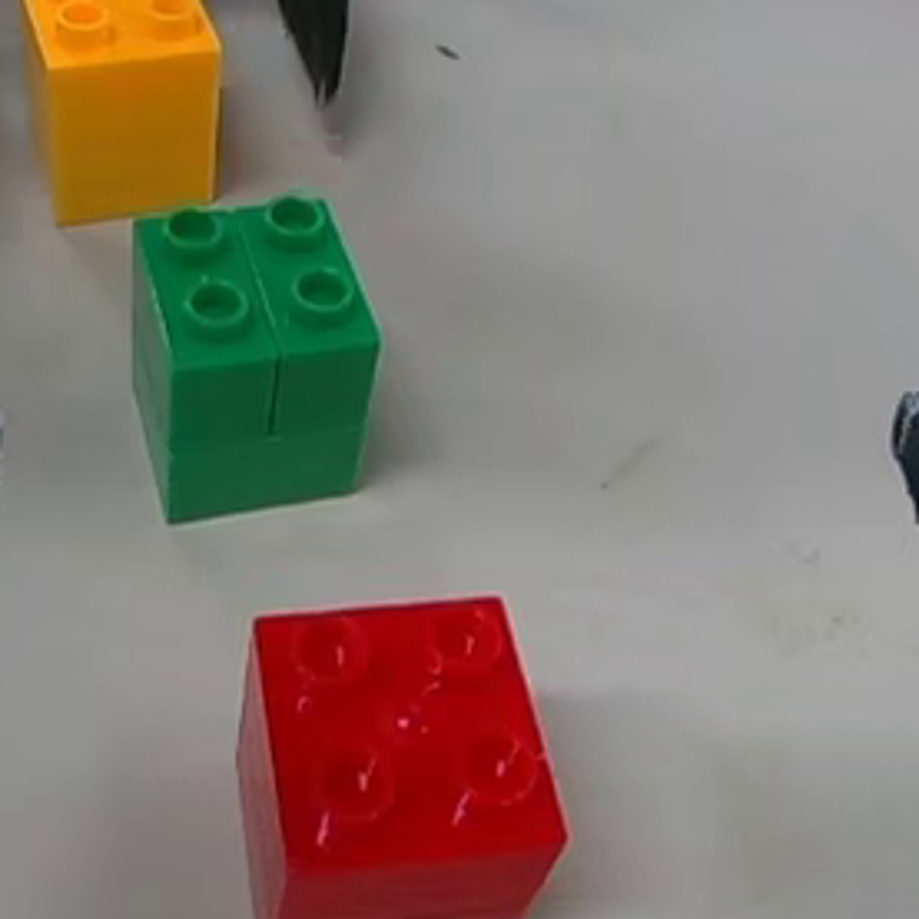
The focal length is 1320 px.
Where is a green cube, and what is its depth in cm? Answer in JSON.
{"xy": [316, 300], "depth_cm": 18.9}
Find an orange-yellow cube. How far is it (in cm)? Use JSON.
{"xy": [124, 58], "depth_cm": 22.0}
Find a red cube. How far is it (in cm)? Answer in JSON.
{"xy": [396, 781], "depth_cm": 13.7}
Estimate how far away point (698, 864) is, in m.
0.173
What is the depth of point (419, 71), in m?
0.285
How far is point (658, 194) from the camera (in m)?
0.268
